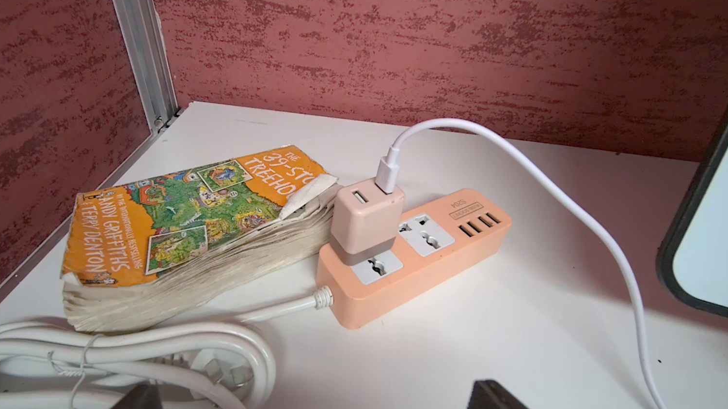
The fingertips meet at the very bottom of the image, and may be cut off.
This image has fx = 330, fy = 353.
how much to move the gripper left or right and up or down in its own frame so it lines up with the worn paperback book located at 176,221 Left: 10.5 cm and down: 2.8 cm
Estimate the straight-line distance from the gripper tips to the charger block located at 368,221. 11.6 cm
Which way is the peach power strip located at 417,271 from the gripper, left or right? Right
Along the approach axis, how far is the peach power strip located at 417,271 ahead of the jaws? 11.9 cm
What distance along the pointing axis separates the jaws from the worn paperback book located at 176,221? 15.4 cm
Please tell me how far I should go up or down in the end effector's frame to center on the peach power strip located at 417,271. Down: 4.6 cm
